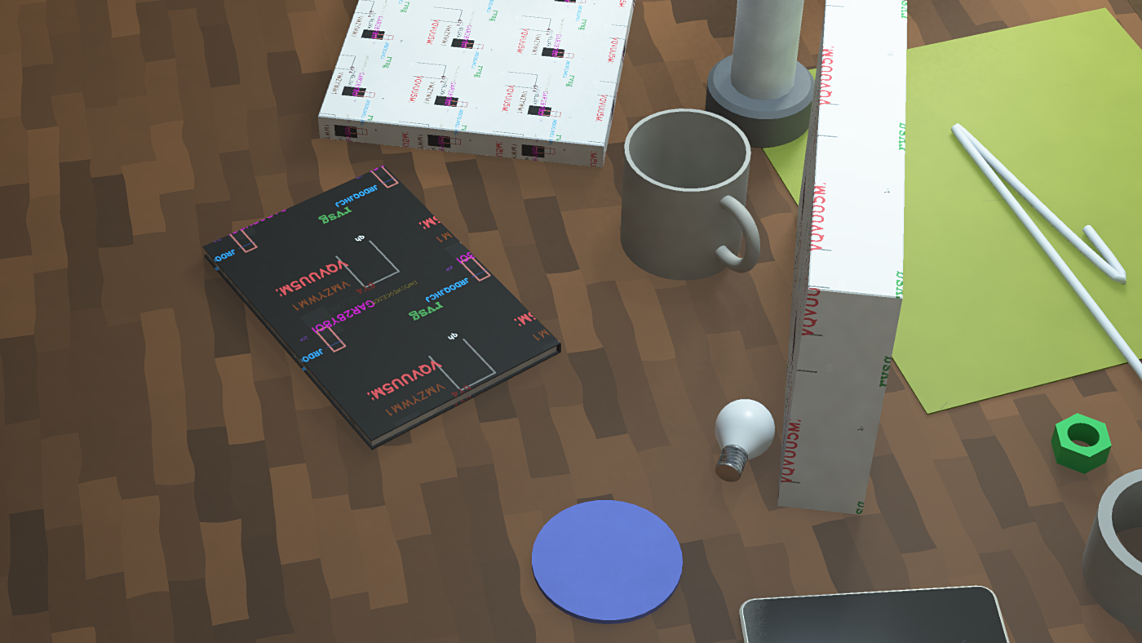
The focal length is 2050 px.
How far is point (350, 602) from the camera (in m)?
1.225
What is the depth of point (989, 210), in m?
1.476
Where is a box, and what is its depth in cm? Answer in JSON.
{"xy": [846, 257], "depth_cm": 116.1}
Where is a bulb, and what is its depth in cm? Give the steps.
Pixel: (741, 436)
Edges: (719, 456), (765, 408)
Size in the image = √((765 - 719)² + (456 - 408)²) = 66 px
Real size ≈ 4.2 cm
Distance = focal length × real size / size in the image = 2050 × 4.2 / 66 = 130.5 cm
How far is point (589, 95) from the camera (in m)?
1.526
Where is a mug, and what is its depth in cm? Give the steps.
Pixel: (681, 216)
Edges: (676, 109), (694, 279)
Size in the image = √((694 - 676)² + (279 - 109)²) = 171 px
Real size ≈ 11.9 cm
Distance = focal length × real size / size in the image = 2050 × 11.9 / 171 = 142.7 cm
